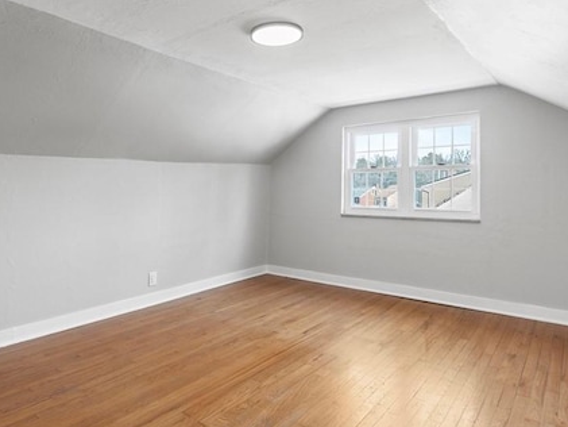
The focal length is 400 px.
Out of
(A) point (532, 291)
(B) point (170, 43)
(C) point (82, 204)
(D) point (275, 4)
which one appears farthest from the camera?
(A) point (532, 291)

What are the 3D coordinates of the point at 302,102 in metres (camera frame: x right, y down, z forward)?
(0.20, -1.31, 4.66)

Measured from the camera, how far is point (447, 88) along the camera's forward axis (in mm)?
4306

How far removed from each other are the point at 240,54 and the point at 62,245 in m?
2.23

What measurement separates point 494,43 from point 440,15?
475 millimetres

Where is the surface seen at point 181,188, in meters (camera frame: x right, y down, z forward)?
(-1.19, -0.29, 4.52)

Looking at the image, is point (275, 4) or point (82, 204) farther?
point (82, 204)

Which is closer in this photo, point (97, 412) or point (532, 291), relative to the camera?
point (97, 412)

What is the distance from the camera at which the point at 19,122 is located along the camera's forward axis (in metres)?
2.75

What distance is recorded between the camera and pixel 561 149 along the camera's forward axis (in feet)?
13.1

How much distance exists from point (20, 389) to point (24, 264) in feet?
3.65

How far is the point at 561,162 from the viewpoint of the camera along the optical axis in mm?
3984

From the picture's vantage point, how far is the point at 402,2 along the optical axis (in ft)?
7.37

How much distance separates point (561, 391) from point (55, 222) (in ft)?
12.6

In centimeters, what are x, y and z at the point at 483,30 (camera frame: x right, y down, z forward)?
(115, -107, 240)

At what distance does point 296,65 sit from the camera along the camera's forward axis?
3348mm

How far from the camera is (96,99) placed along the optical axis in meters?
2.96

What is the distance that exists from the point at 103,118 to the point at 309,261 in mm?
3308

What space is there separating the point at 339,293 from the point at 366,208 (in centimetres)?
110

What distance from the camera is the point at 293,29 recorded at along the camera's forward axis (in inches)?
97.2

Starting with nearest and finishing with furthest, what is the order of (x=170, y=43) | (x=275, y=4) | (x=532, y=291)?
(x=275, y=4) < (x=170, y=43) < (x=532, y=291)

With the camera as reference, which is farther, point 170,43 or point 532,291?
point 532,291

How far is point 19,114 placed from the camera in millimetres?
2691
